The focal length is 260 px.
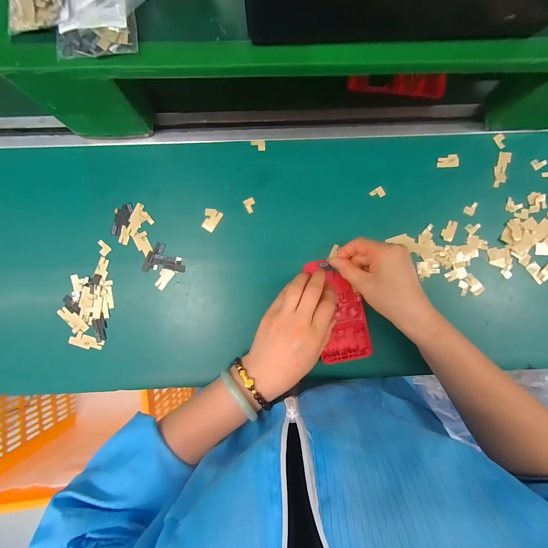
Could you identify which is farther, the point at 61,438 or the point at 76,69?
the point at 61,438

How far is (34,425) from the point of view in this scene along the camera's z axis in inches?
31.53

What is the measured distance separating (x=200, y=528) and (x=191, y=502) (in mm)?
27

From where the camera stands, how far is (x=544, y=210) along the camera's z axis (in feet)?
1.078

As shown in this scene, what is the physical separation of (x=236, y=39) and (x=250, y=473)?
35.2cm

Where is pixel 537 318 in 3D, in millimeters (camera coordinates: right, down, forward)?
(332, 57, 326)

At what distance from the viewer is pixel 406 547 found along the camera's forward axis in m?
0.152

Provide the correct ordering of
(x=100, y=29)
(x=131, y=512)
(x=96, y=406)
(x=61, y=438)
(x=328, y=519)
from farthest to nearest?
1. (x=96, y=406)
2. (x=61, y=438)
3. (x=131, y=512)
4. (x=100, y=29)
5. (x=328, y=519)

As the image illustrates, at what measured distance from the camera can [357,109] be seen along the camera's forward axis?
35.9 centimetres

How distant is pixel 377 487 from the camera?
0.584 feet

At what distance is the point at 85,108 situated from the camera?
0.265m

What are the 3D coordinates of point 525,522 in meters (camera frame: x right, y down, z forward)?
(0.155, 0.154, 0.159)

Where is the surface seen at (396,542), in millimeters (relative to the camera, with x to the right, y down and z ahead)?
(74, 160, 154)

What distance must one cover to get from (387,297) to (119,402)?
4.111 feet

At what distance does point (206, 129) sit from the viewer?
0.327 metres

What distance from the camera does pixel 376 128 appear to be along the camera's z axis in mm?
336

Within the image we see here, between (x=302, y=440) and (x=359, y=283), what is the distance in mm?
159

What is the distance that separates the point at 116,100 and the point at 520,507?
457 millimetres

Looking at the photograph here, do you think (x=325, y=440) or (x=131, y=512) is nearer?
(x=325, y=440)

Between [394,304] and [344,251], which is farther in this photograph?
[344,251]

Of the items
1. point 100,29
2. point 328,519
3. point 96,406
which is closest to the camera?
point 328,519

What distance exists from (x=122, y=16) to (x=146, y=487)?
0.417 m

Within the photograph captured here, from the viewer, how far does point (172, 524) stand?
194 mm
